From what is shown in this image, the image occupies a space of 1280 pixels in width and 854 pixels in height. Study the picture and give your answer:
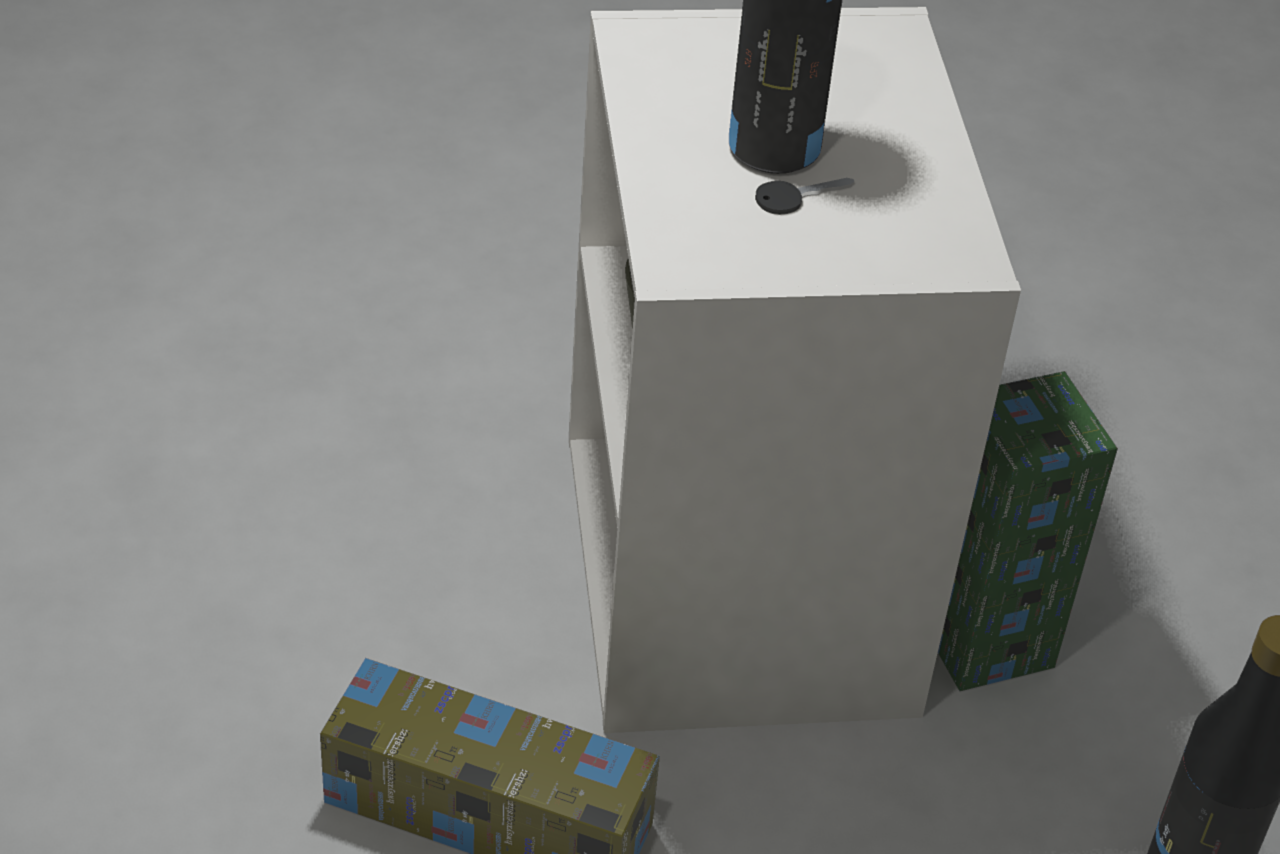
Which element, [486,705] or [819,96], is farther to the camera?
[486,705]

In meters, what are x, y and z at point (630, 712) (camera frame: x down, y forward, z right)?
(0.180, 1.466, -0.006)

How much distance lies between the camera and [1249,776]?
51.35 inches

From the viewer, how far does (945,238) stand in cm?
127.5

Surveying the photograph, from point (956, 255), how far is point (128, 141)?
2.816 feet

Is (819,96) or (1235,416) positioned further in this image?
(1235,416)

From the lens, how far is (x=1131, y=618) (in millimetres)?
1575

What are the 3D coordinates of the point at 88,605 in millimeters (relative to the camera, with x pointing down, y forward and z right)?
(117, 1529, -362)

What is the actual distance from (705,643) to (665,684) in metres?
0.044

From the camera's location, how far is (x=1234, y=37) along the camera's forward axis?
207.6 cm

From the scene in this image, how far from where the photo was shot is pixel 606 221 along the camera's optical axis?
1516 mm

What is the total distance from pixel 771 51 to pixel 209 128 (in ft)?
2.545

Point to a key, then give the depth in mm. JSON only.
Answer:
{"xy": [791, 195], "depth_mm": 1288}

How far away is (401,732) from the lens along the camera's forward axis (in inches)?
54.41

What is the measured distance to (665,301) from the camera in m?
1.224

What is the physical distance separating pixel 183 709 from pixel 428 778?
0.642 feet

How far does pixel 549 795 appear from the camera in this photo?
1.356 m
